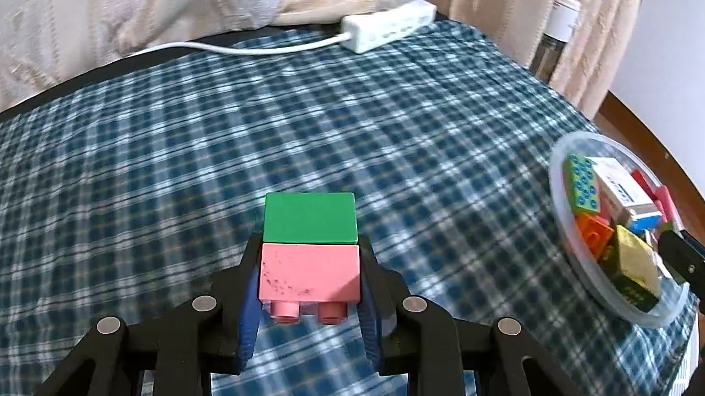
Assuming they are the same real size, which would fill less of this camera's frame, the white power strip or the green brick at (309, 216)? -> the white power strip
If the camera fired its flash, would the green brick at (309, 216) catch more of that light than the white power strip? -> yes
